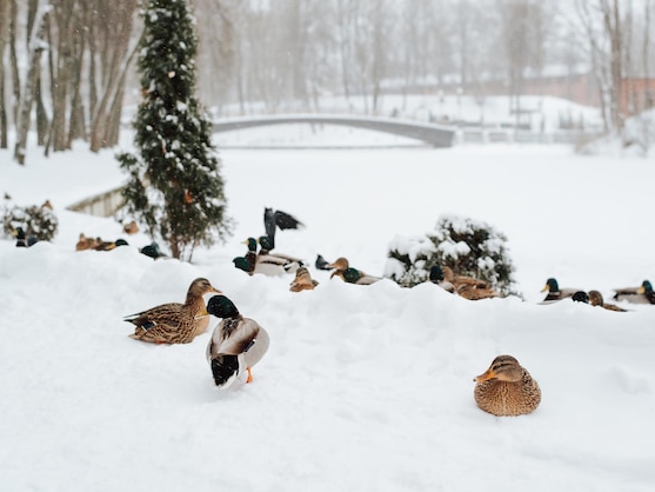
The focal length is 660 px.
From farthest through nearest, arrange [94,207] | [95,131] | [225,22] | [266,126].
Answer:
1. [266,126]
2. [95,131]
3. [225,22]
4. [94,207]

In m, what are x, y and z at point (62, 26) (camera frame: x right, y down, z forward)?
(-7.95, -6.59, 19.89)

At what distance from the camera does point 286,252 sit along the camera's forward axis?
12705 mm

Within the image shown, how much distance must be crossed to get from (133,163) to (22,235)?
2015mm

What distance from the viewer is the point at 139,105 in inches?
415

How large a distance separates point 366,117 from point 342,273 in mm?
48796

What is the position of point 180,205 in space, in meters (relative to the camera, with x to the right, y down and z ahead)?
(-2.38, -0.66, 10.69)

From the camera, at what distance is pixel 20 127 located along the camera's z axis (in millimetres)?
19042

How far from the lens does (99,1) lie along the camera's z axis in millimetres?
20725

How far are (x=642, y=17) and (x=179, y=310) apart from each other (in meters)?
83.5

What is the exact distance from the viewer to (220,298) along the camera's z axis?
4.46 metres

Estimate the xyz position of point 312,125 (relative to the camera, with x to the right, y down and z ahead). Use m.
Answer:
(-1.49, -11.79, 64.46)

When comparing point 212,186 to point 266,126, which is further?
point 266,126

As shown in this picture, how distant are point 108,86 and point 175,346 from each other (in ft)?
69.1

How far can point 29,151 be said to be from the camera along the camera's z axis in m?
22.5

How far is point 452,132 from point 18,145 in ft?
126

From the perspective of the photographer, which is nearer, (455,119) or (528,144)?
(528,144)

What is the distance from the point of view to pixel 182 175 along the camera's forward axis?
34.6ft

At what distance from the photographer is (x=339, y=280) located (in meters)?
5.56

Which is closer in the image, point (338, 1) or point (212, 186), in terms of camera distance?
point (212, 186)

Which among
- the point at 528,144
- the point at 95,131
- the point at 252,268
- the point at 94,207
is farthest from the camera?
the point at 528,144

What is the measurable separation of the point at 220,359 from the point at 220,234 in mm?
7362

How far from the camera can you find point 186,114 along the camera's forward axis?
10550 millimetres
